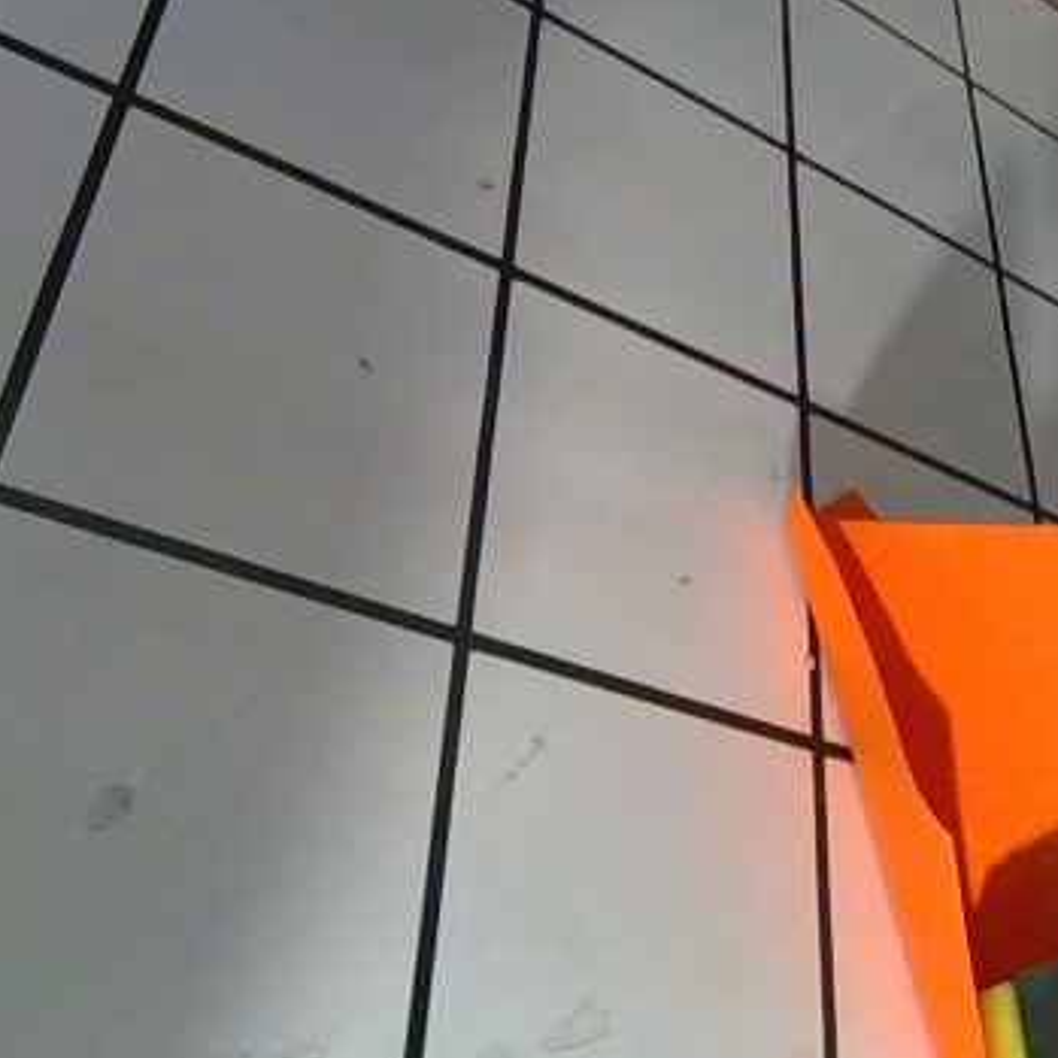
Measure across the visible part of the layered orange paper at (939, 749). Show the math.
Actual span ≈ 12.2 cm
Edge pixels: (939, 525), (939, 1056)
Apparent span = 1056 - 525 = 531 px
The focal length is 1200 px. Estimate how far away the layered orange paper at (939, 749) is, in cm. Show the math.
Depth = focal length · actual span / apparent span = 1200 · 12.2 / 531 = 27.6 cm
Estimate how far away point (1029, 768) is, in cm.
28.6
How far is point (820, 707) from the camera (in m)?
0.30
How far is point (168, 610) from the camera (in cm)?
22.2
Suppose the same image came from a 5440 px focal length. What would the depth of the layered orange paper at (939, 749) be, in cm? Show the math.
Depth = focal length · actual span / apparent span = 5440 · 12.2 / 531 = 125.0 cm
